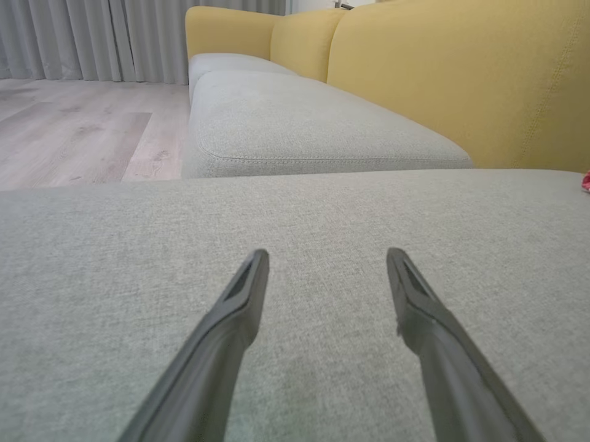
[INFO] depth order point (531, 106) vs point (314, 15) - farther: Point (314, 15)
[INFO] farther object (point (528, 387) | point (459, 227)): Point (459, 227)
[INFO] point (150, 24) z distance from camera: 113 inches
[INFO] camera range to point (572, 383): 4 inches
[INFO] point (388, 219) distance from viewpoint: 8 inches
